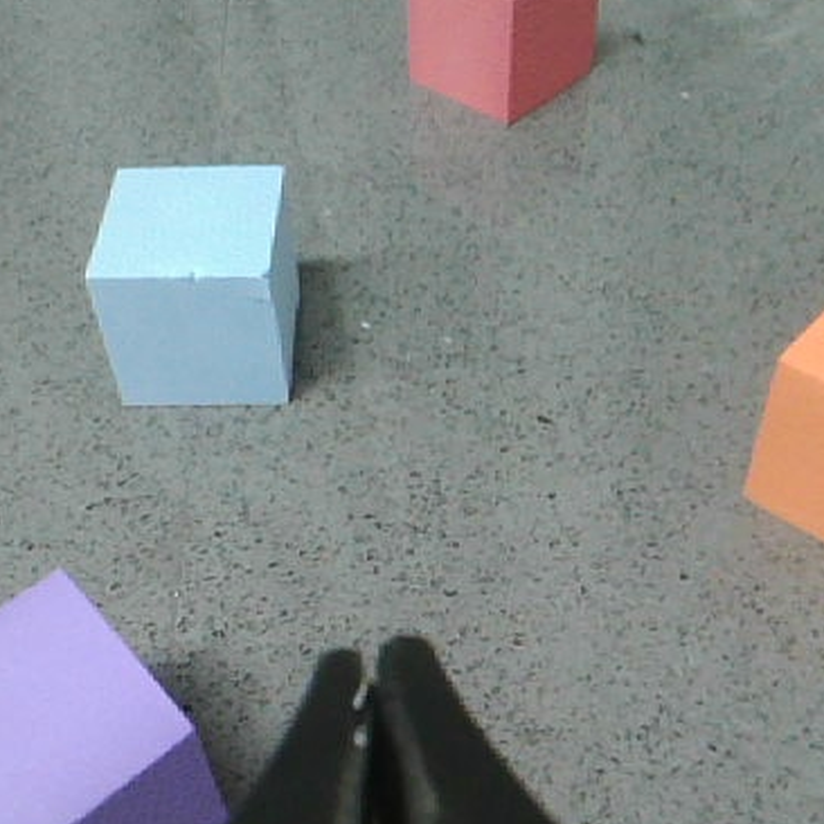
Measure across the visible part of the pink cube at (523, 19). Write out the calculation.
Real span ≈ 8.4 cm
Endpoints: (410, 14), (594, 23)
Span in the image = sqrt((594 - 410)^2 + (23 - 14)^2) = 184 px
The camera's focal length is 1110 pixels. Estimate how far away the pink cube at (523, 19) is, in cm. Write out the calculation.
Depth = focal length * real span / span in the image = 1110 * 8.4 / 184 = 50.7 cm
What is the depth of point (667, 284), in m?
0.428
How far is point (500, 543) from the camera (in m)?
0.350
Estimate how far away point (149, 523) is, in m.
0.365
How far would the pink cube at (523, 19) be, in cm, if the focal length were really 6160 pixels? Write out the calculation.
Depth = focal length * real span / span in the image = 6160 * 8.4 / 184 = 281.2 cm
